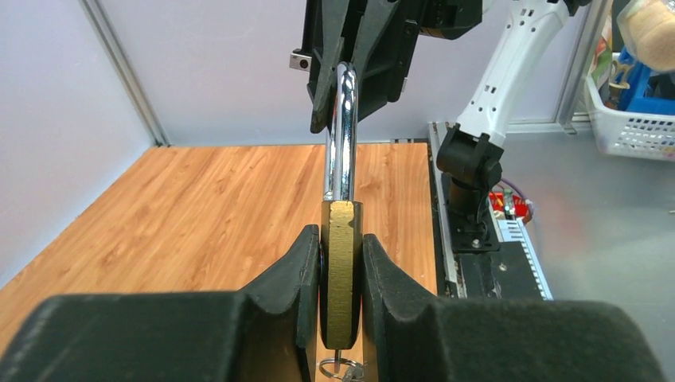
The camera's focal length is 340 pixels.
Of the two, the spot at pixel (419, 102) and the spot at pixel (474, 191), the one nearest the camera is the spot at pixel (474, 191).
The spot at pixel (590, 27) sits 25.6 in from the camera.
Measured from the camera, the spot at pixel (224, 239) is 23.5 in away.
When the spot at pixel (112, 140) and the spot at pixel (56, 145) are compared by camera distance, the farther is the spot at pixel (112, 140).
The distance between the lens and the spot at pixel (278, 274) is 3.6 in.
